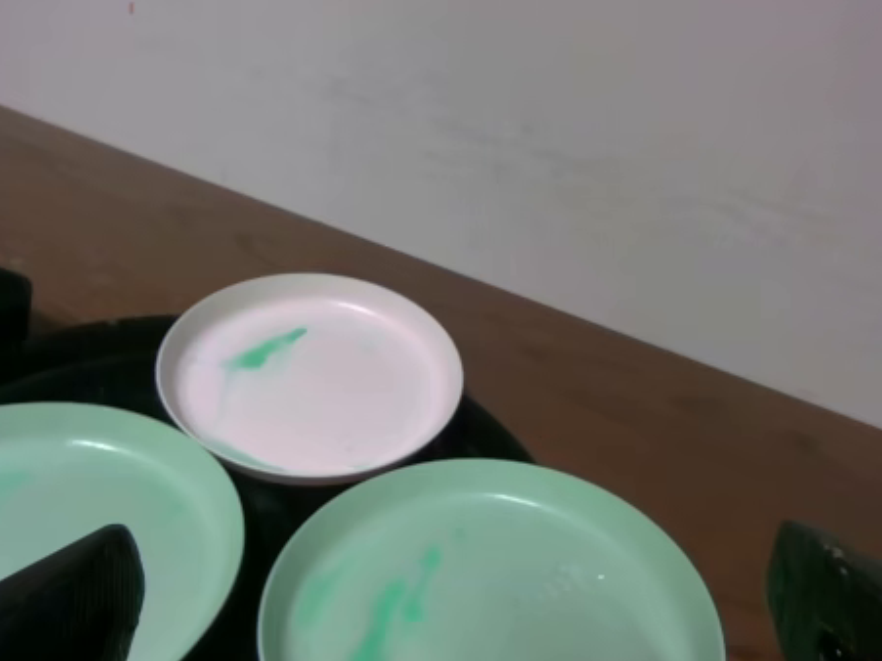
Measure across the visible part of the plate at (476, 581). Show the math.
Physical span ~ 19.7 cm
Opposite edges: (268, 579), (701, 579)
Apparent span = 701 - 268 = 433 px
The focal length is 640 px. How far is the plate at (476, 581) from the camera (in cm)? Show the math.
Depth = focal length * physical span / apparent span = 640 * 19.7 / 433 = 29.1 cm
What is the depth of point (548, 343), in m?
0.554
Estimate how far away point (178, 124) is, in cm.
72.8
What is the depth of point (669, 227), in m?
0.553
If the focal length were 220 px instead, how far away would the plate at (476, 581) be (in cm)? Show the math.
Depth = focal length * physical span / apparent span = 220 * 19.7 / 433 = 10.0 cm
